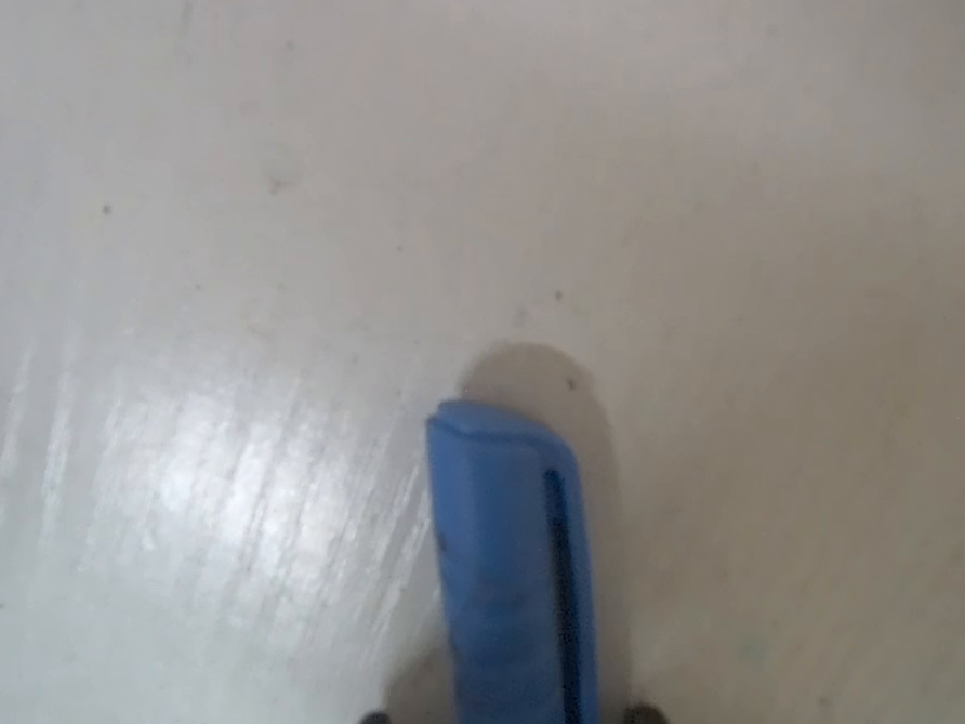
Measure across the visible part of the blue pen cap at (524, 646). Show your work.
True size ≈ 1.8 cm
Opposite edges: (453, 655), (594, 639)
Size in the image = √((594 - 453)² + (655 - 639)²) = 142 px
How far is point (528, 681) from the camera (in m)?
0.085
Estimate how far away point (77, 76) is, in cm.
7.7
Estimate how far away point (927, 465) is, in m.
0.086
